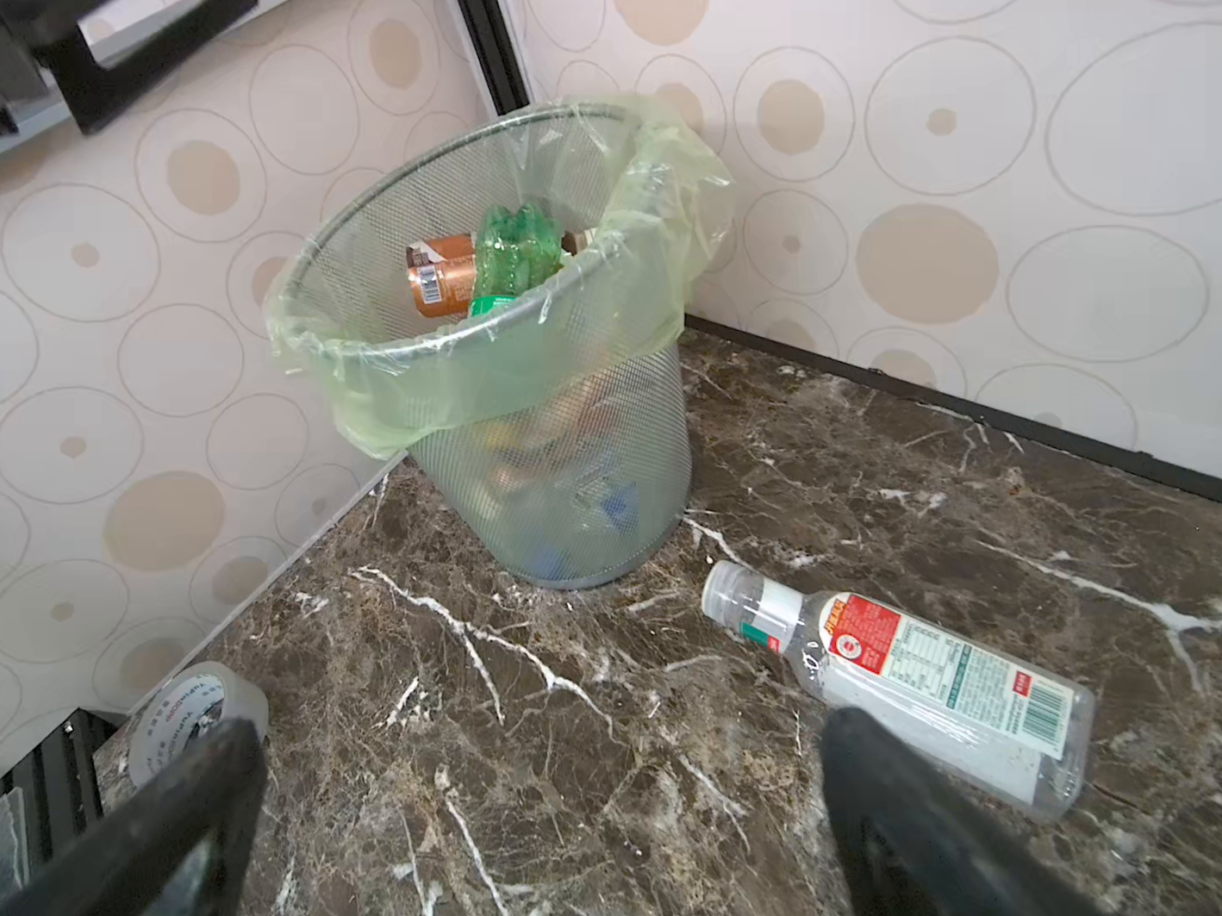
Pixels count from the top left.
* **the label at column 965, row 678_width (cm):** 3.9
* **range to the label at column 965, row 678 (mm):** 314
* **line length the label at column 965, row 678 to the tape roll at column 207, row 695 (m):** 0.567
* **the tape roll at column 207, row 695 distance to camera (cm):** 50.8
